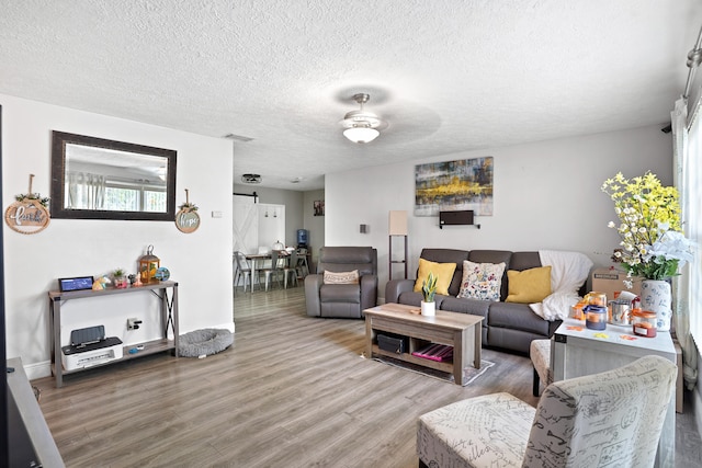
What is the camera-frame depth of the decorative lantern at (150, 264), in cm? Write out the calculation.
Edge pixels: (149, 245), (149, 284)
Actual size across the line of sight ≈ 38.4 cm
Size in pixels = 284 - 245 = 39 px
Focal length ≈ 370 px
Depth = focal length × actual size / size in pixels = 370 × 38.4 / 39 = 364.3 cm
